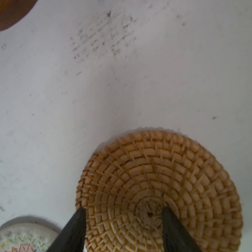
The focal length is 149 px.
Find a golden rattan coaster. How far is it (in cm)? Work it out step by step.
Position in the image: (176, 171)
Endpoints: (76, 196), (239, 196)
Apparent span = 239 − 76 = 163 px
Actual span ≈ 10.5 cm
Depth = focal length × actual span ÷ apparent span = 149 × 10.5 ÷ 163 = 9.6 cm
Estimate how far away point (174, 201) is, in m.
0.09
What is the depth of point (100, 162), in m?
0.10
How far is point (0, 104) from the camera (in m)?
0.12
